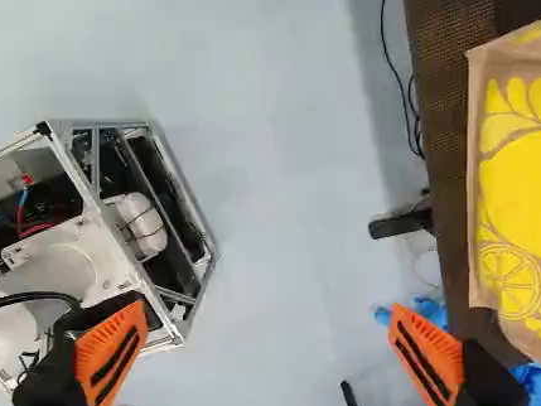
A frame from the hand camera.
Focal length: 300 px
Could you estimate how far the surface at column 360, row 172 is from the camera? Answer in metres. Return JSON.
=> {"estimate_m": 1.128}
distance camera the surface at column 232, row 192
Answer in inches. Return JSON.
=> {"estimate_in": 45.7}
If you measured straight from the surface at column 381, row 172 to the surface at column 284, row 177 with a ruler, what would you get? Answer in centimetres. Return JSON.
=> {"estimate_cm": 35.4}
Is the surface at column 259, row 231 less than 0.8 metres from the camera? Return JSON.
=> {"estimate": false}
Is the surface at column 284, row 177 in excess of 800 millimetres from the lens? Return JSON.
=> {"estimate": true}
